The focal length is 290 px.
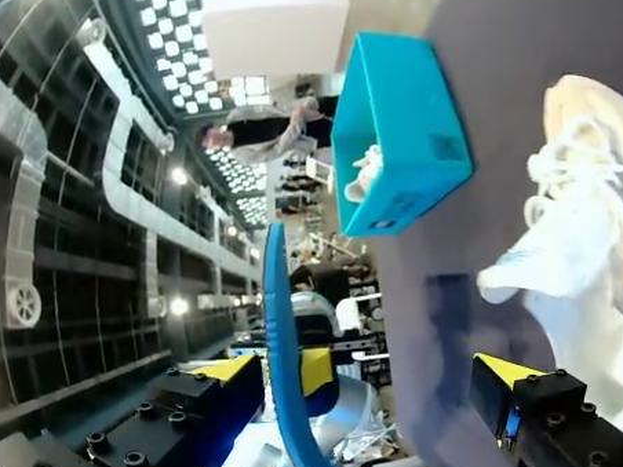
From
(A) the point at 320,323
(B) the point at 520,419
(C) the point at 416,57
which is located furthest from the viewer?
(C) the point at 416,57

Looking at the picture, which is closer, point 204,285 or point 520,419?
point 520,419

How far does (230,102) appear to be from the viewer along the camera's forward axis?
7.03 meters

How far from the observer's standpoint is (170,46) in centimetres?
489.9

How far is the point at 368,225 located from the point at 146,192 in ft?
23.16

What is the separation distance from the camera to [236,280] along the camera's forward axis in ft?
26.07

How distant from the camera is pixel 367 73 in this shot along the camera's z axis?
15.59 inches

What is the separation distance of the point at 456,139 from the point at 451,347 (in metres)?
0.36

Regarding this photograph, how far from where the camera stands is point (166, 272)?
22.024 ft

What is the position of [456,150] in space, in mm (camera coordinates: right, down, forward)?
(203, -123, 367)

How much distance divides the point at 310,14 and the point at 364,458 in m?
6.88

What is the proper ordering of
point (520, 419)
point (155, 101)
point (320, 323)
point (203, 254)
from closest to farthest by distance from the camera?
point (520, 419), point (320, 323), point (155, 101), point (203, 254)

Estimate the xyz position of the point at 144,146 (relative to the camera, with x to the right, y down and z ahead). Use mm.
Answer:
(-4158, -2115, 6007)

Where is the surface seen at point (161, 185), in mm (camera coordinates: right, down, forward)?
(-3917, -1270, 6751)

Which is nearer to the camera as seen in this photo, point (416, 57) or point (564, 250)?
point (564, 250)

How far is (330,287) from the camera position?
8.878ft

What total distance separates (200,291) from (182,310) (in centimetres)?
81.7

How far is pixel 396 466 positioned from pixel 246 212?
725.7 cm

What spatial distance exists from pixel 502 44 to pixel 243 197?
801.7 centimetres

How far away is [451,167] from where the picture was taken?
1.193ft

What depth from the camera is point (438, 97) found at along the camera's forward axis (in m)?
0.39

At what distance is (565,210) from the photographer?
110 millimetres

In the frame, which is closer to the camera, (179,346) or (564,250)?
(564,250)
